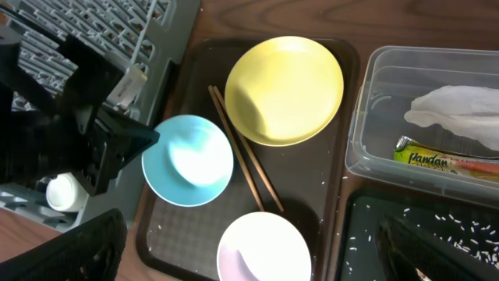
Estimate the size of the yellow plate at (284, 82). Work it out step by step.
Physical span ~ 18.4 cm
Edge pixels: (225, 91), (342, 91)
Span in the image = 342 - 225 = 117 px
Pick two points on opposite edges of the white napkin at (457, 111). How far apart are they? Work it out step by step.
Physical span ~ 5.5 cm
Edge pixels: (452, 131), (466, 86)
Span in the image = sqrt((466 - 452)**2 + (131 - 86)**2) = 47 px
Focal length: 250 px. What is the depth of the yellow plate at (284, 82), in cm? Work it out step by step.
Depth = focal length * physical span / span in the image = 250 * 18.4 / 117 = 39.3 cm
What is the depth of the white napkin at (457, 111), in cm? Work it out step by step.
Depth = focal length * physical span / span in the image = 250 * 5.5 / 47 = 29.3 cm
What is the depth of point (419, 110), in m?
0.31
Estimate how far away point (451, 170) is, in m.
0.30
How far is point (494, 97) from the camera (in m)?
0.29
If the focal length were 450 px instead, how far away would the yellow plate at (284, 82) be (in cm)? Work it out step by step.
Depth = focal length * physical span / span in the image = 450 * 18.4 / 117 = 70.8 cm
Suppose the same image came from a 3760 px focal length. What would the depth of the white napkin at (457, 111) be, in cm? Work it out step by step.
Depth = focal length * physical span / span in the image = 3760 * 5.5 / 47 = 440.0 cm
